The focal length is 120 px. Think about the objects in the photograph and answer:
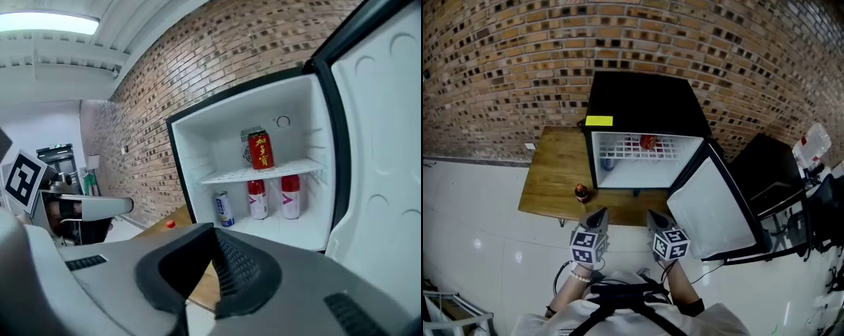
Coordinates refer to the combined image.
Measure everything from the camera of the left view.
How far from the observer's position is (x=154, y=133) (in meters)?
1.179

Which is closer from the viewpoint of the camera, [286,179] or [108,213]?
[108,213]

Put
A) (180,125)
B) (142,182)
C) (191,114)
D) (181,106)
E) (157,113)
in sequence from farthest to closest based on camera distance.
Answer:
(142,182) → (157,113) → (181,106) → (180,125) → (191,114)

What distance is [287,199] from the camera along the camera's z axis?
1.202 ft

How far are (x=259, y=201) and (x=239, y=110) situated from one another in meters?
0.320

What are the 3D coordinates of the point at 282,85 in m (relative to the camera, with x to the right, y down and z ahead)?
(0.152, -0.174, 0.202)

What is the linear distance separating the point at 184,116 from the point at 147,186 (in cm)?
145.0

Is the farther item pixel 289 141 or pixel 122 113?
pixel 122 113

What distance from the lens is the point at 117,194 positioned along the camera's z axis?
7.481ft

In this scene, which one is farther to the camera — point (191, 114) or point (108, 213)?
point (191, 114)

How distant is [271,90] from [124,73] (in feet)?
6.903

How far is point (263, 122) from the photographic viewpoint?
40.9 centimetres

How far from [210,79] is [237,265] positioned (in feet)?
3.231

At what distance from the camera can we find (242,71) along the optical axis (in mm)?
638

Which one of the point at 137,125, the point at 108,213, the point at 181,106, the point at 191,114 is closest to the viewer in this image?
the point at 108,213

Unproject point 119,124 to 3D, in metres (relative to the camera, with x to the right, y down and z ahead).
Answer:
(-1.395, -0.662, 1.554)

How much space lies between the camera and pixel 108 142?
1970mm

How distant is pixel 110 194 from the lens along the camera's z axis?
104.63 inches

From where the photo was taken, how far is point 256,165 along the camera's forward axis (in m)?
0.340

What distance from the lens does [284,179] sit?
38.2 centimetres

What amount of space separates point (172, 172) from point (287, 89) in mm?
1118

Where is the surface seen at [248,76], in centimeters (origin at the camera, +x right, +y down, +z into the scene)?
(23.6, -58.0, 63.2)

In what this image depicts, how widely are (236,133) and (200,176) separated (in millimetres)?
225
